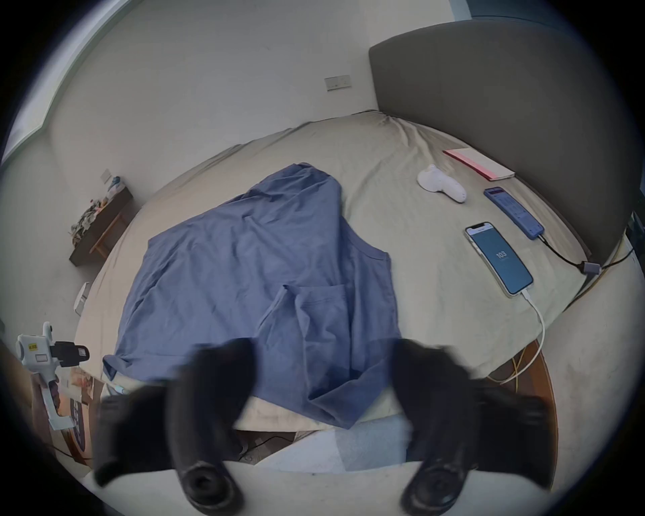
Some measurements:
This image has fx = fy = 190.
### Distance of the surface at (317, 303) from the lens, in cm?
24.2 cm.

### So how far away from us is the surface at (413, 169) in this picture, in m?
0.438 m.

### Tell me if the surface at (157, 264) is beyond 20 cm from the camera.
Yes.

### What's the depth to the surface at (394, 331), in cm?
20.6 cm.

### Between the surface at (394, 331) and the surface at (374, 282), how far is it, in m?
0.074 m.

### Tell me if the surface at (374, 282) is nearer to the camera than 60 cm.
Yes.

